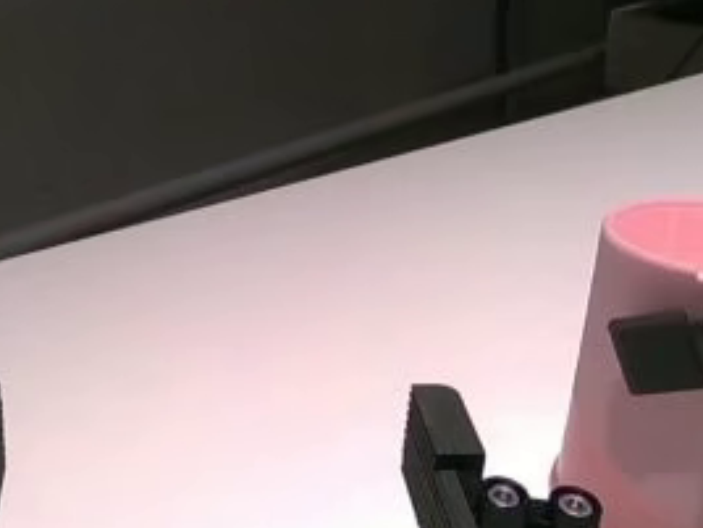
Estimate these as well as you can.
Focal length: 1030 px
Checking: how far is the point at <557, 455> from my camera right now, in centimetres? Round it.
Somewhere near 35 cm.

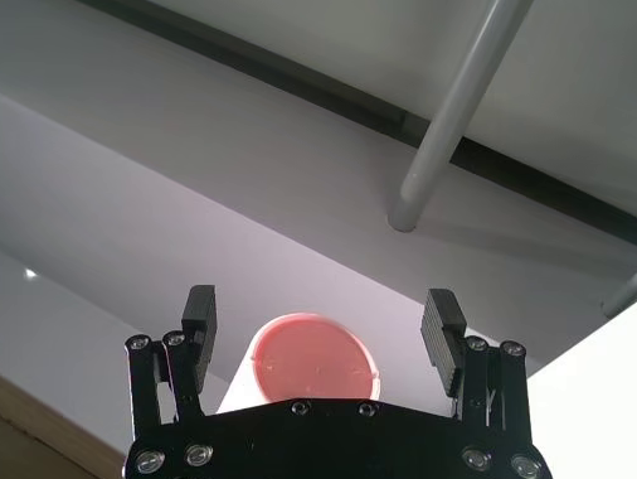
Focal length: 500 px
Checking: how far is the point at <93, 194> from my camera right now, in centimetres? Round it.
Somewhere near 89 cm.

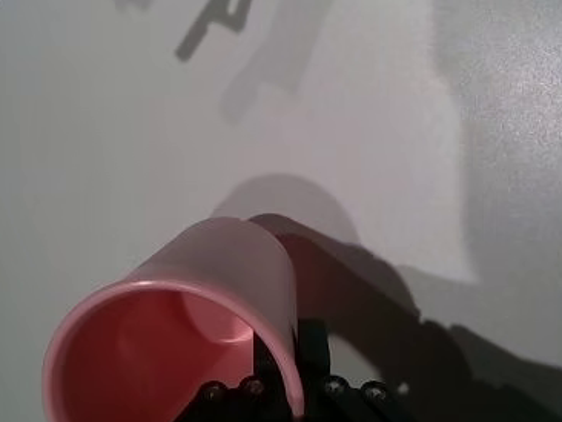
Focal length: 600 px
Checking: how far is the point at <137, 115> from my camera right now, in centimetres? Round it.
Somewhere near 29 cm.

